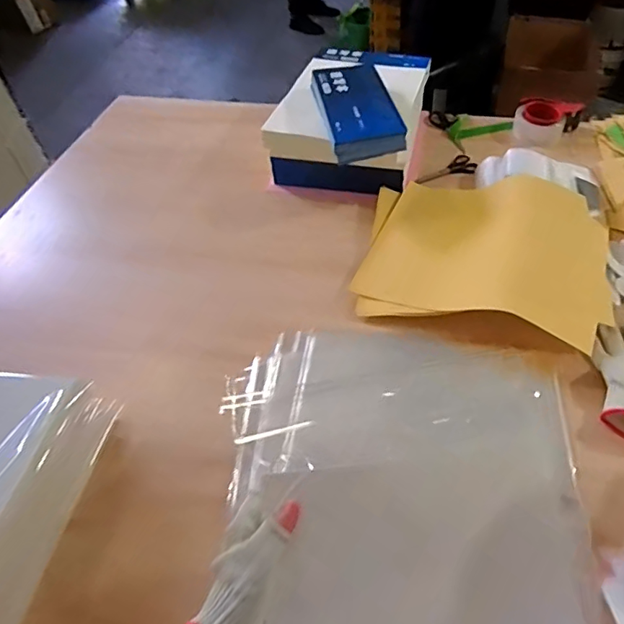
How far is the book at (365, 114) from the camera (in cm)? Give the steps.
Edge pixels: (345, 66), (376, 157)
Physical size ≈ 17.9 cm
Size in pixels = √((376 − 345)² + (157 − 66)²) = 96 px
Focal length ≈ 520 px
Distance = focal length × physical size ÷ size in pixels = 520 × 17.9 ÷ 96 = 97.0 cm
